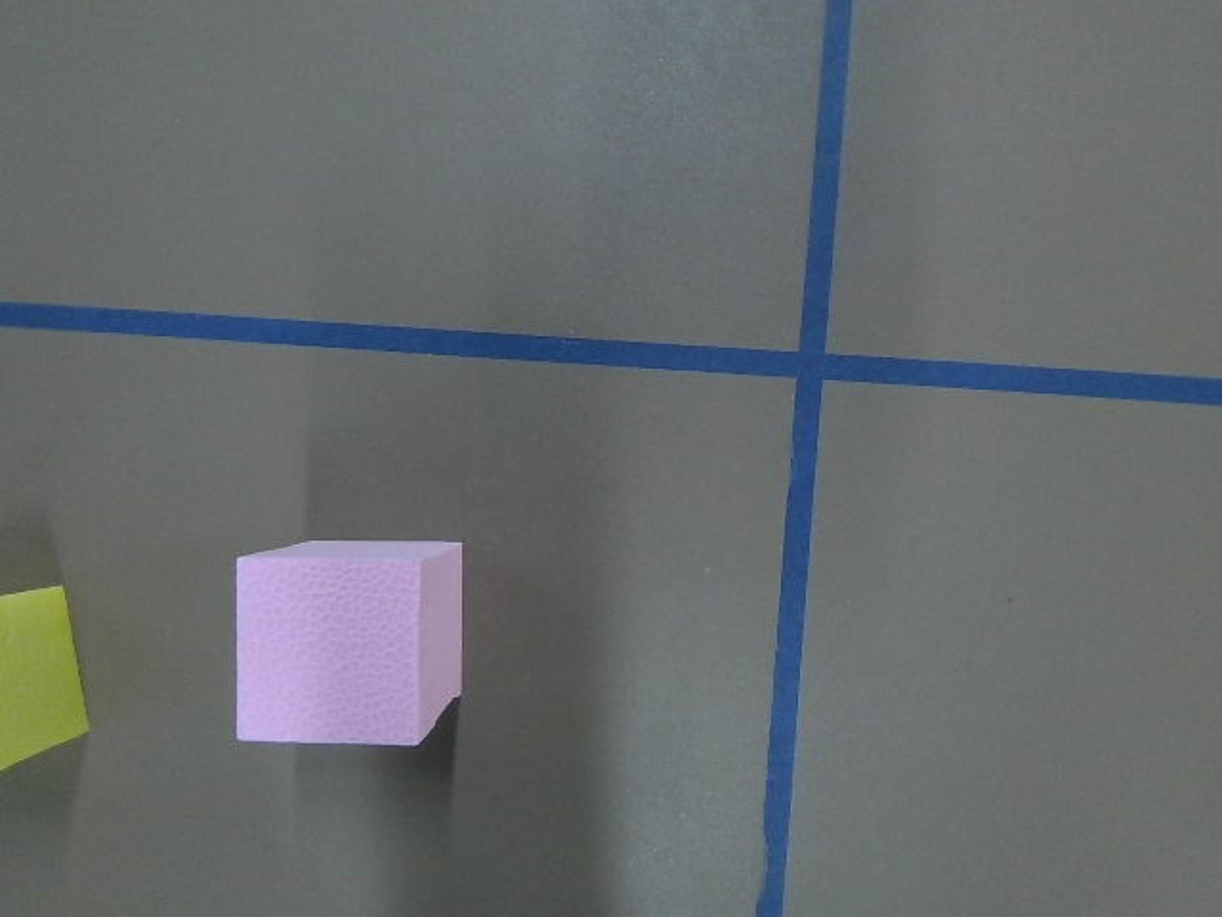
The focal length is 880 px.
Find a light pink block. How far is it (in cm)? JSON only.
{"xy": [350, 625], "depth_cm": 28.3}
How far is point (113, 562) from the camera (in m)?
0.355
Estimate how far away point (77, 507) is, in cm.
35.6
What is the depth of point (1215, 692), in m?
0.333
